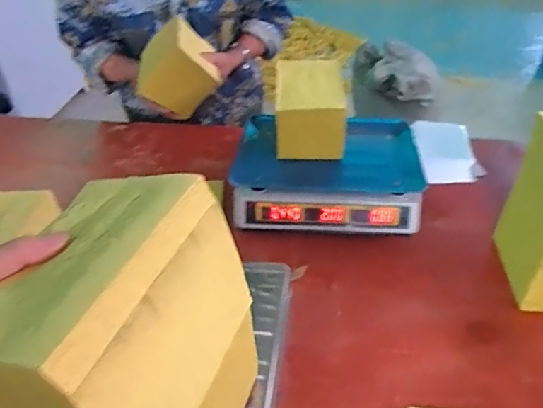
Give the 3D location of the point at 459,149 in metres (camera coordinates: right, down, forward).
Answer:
(0.391, -0.113, 0.886)

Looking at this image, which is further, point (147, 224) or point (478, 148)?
point (478, 148)

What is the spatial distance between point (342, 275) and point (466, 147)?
418mm

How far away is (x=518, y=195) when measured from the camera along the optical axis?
0.668 metres

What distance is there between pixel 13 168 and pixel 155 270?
819 mm

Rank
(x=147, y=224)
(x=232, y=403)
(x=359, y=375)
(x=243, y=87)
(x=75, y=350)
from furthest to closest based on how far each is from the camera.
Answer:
1. (x=243, y=87)
2. (x=359, y=375)
3. (x=232, y=403)
4. (x=147, y=224)
5. (x=75, y=350)

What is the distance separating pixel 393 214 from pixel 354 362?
0.251m

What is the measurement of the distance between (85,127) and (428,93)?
122.2 centimetres

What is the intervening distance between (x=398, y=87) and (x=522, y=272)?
1.160 meters

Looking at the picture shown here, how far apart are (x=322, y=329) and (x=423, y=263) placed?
20.4 cm

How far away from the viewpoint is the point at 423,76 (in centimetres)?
170.5

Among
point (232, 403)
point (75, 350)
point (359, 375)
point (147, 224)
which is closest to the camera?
point (75, 350)

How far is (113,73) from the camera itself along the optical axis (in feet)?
3.531

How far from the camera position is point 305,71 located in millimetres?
774

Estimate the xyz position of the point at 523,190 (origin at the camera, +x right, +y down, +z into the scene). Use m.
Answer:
(0.393, -0.020, 0.654)

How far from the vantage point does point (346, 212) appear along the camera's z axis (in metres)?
0.738

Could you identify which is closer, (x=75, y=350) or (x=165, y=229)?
(x=75, y=350)

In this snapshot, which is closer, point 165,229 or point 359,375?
point 165,229

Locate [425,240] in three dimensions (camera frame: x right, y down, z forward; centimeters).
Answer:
(26.0, 6.1, 73.4)

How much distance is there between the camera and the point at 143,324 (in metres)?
0.294

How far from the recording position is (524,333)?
602 mm

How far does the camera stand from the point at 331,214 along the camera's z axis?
743mm

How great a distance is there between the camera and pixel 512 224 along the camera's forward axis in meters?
0.684
